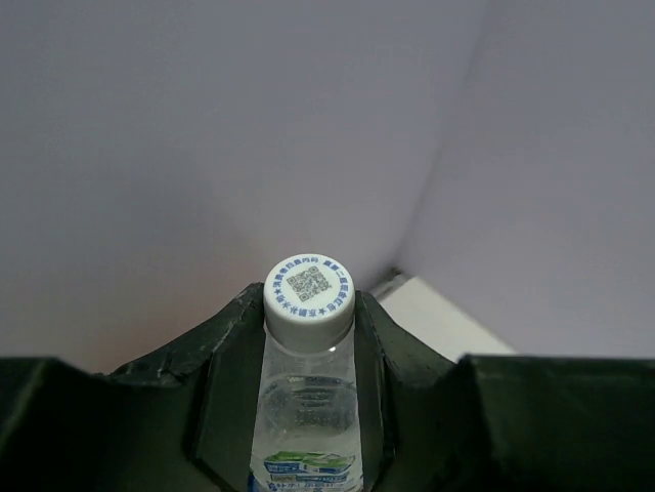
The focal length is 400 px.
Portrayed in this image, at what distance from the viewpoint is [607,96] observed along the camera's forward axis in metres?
0.501

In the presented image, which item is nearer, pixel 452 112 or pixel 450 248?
pixel 452 112

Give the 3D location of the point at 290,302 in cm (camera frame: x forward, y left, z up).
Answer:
(11.8, 1.1, -1.6)

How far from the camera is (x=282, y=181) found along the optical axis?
0.452 metres

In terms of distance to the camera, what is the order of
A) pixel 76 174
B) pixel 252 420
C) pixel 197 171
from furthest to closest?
pixel 197 171 > pixel 76 174 > pixel 252 420

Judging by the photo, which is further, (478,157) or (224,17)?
(478,157)

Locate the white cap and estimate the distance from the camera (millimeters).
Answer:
(308,296), 120 millimeters

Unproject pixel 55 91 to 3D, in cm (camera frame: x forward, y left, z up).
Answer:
(24.2, 16.5, 9.6)

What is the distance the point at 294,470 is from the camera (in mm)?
167

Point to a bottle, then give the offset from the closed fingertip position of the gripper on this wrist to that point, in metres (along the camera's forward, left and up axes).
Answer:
[306, 410], offset (-0.004, 0.002, -0.042)

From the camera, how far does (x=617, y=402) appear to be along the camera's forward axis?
3.2cm

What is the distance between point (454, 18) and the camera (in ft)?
1.646

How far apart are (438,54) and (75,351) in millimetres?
541

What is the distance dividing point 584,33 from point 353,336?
555 mm

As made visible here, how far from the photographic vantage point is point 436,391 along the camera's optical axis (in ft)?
0.145

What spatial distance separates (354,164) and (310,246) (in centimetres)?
13.1

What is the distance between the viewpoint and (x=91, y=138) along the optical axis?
0.274 metres

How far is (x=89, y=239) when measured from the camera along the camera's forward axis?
12.59 inches

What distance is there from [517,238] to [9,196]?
668 mm
